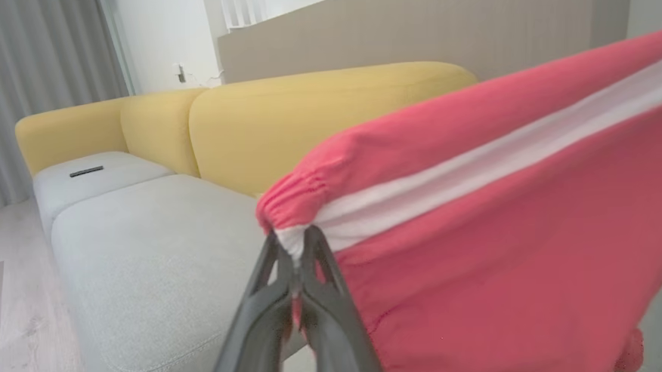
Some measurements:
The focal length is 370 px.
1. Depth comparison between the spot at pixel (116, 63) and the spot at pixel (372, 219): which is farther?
spot at pixel (116, 63)
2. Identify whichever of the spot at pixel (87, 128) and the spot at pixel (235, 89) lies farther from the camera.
spot at pixel (87, 128)
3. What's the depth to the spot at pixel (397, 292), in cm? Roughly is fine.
13
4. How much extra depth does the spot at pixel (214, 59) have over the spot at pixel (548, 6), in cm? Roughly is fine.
105
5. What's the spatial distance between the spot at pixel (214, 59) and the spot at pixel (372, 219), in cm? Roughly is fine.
191
